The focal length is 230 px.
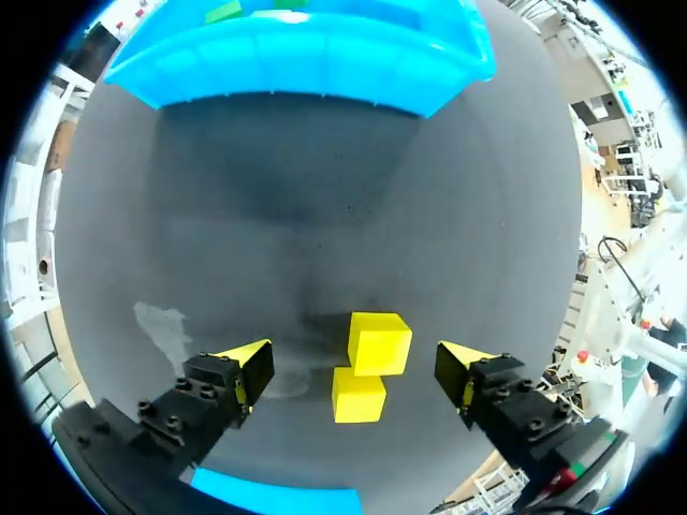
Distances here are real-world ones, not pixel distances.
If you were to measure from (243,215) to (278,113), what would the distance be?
0.235 ft

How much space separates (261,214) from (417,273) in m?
0.107

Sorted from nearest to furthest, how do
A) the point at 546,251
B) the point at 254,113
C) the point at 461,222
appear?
the point at 254,113 < the point at 461,222 < the point at 546,251

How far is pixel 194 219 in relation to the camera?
0.120 metres

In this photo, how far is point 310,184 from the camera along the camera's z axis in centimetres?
12.9

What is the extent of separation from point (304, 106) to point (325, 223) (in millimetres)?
82

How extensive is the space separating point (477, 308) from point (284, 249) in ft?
0.495

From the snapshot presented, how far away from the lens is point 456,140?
0.458 feet

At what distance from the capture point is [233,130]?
0.116 m

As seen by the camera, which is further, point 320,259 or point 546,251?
point 546,251

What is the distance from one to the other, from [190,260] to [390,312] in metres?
0.141

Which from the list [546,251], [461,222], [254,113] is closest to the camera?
[254,113]

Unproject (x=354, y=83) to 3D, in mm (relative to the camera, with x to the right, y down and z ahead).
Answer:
(1, -103, 100)

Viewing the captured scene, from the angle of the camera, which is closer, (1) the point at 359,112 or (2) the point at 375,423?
(1) the point at 359,112

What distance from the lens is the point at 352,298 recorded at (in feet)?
0.469

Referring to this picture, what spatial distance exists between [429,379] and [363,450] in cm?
10.6

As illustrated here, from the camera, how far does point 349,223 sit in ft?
0.447

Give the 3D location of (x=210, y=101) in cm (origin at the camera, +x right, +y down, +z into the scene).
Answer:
(-10.4, -11.7, 10.8)

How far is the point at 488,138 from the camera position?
0.472 ft

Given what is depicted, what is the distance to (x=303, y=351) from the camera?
0.143 meters

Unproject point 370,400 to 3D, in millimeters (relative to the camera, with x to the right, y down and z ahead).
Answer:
(11, 86, 121)

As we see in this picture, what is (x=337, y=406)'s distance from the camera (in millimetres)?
119

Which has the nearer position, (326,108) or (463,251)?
(326,108)
